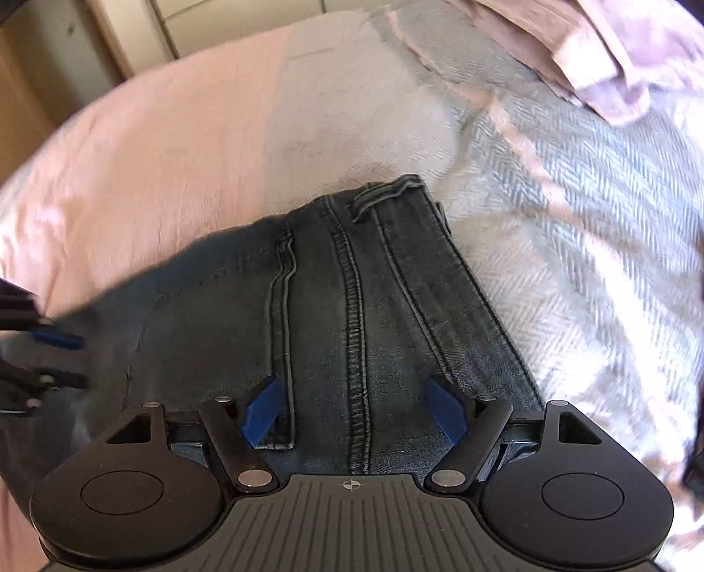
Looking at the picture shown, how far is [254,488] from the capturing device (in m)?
0.05

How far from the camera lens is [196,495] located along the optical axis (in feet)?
0.15

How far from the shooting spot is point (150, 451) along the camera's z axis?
56 millimetres

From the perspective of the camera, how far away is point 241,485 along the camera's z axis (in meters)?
0.05

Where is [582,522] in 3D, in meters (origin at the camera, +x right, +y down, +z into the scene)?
(0.043, 0.041, 0.041)

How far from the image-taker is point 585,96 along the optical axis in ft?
0.90

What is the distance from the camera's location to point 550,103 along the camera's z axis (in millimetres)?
293

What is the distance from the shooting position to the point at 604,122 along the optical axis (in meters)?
0.27

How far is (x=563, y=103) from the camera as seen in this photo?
0.29 m

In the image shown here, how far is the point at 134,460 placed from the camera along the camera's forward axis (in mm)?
51

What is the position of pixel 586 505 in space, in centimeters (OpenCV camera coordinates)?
(4.5, 3.9, 4.4)
